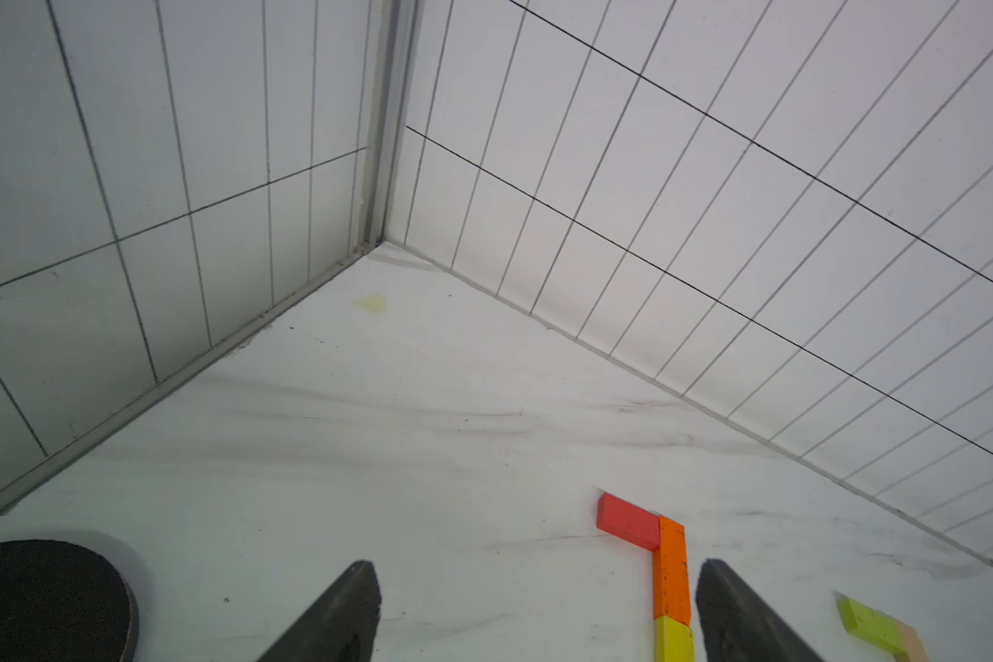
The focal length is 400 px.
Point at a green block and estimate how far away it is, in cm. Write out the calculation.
Pixel: (875, 627)
Opposite edges: (839, 610), (902, 641)
Span in the image = sqrt((902 - 839)**2 + (641 - 610)**2) = 70 px
Actual span ~ 6.9 cm
Distance = focal length * actual span / span in the image = 400 * 6.9 / 70 = 39.4 cm
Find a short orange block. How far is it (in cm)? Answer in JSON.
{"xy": [671, 570], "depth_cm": 35.7}
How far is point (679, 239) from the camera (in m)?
0.47
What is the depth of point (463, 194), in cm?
50.8
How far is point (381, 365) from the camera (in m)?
0.40
